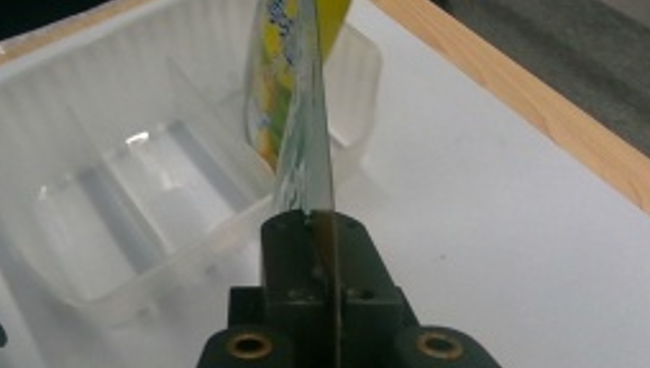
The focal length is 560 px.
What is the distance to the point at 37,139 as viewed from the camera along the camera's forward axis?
35.2cm

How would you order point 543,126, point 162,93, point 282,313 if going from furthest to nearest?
point 543,126 → point 162,93 → point 282,313

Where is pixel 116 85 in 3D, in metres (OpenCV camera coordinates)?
(-0.143, -0.067, 0.371)

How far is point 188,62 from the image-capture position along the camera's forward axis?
15.70 inches

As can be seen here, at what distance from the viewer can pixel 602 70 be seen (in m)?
1.426

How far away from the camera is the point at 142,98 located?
39.2cm

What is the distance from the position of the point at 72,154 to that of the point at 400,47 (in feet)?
0.910

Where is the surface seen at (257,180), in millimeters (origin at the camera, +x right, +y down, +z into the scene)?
(-44, -2, 354)

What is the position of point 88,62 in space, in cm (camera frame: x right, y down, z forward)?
(-15.2, -7.8, 34.7)

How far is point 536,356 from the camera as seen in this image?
325mm

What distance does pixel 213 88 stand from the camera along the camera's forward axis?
1.406 feet

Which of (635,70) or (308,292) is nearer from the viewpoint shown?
(308,292)

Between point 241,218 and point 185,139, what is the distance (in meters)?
0.124

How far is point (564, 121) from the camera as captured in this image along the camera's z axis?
1.525 feet

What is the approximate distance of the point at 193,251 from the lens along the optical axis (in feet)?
1.004

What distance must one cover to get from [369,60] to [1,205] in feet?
0.763

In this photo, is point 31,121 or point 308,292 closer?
point 308,292

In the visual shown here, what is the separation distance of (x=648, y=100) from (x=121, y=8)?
1.250m

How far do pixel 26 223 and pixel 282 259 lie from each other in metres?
0.310

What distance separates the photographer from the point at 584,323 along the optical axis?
339 mm

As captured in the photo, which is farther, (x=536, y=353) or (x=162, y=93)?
(x=162, y=93)

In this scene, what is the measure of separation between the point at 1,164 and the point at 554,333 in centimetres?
35.2

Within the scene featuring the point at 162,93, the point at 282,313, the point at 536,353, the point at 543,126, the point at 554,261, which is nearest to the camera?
the point at 282,313
